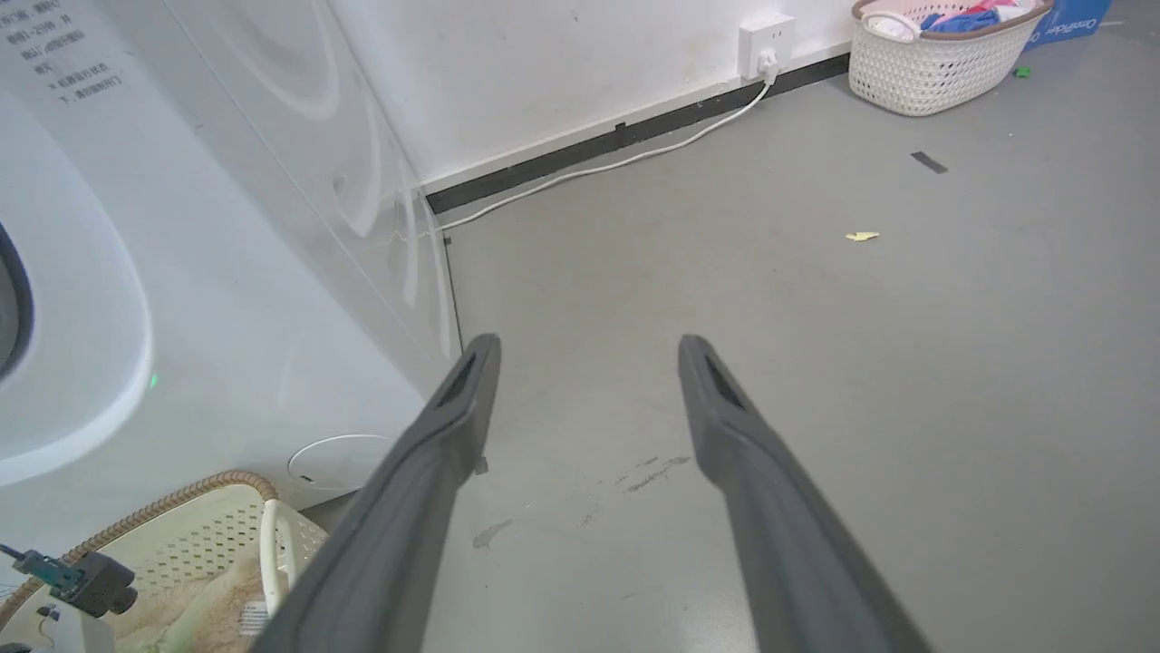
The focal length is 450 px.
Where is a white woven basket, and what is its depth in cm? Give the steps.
Pixel: (933, 76)
Opposite edges: (850, 58), (1018, 58)
Size in pixels = 1018 − 850 = 168 px
Real size ≈ 28.6 cm
Depth = focal length × real size ÷ size in pixels = 450 × 28.6 ÷ 168 = 76.6 cm
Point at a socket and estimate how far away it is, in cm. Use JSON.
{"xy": [765, 41], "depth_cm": 84.0}
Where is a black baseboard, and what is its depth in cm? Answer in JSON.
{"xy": [634, 133], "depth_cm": 91.0}
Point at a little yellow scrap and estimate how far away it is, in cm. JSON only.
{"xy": [862, 237], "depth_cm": 68.0}
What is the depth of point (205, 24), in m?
0.271
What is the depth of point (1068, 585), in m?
0.382
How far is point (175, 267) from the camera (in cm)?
28.0
